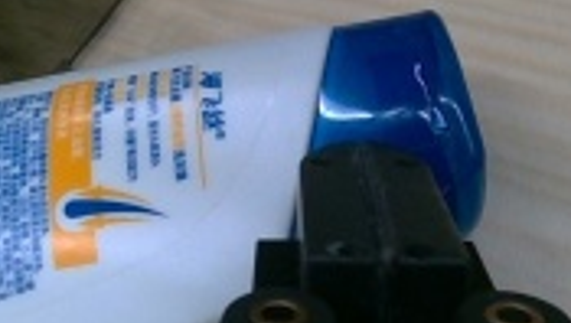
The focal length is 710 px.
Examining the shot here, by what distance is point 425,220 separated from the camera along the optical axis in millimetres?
81

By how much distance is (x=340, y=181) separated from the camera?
90 millimetres

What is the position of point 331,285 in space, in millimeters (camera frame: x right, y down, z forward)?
(5, 13, 75)

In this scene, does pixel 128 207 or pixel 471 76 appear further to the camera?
pixel 471 76

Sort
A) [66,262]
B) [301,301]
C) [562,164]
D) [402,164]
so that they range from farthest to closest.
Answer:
[562,164], [66,262], [402,164], [301,301]

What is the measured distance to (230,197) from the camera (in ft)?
0.324

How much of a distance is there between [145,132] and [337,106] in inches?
1.40

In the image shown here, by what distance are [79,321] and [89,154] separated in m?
0.027

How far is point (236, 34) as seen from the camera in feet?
0.572

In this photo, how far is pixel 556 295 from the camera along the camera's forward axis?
0.428 feet

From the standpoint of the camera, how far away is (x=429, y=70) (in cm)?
10.1

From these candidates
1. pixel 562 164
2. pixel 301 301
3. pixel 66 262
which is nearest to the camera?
pixel 301 301

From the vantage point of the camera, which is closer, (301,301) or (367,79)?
(301,301)

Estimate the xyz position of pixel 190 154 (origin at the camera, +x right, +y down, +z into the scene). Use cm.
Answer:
(-1.5, -0.1, 11.7)

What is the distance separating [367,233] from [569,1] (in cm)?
11.2

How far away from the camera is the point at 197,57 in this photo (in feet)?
0.431

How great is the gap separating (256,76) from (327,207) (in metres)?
0.047

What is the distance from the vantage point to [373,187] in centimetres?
8.8

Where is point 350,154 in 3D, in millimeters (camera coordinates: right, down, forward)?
(9, -1, 97)

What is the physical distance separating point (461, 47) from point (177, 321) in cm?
9.7

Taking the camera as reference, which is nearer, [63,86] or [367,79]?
[367,79]

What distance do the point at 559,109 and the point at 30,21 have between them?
0.116 metres

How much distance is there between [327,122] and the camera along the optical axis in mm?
105
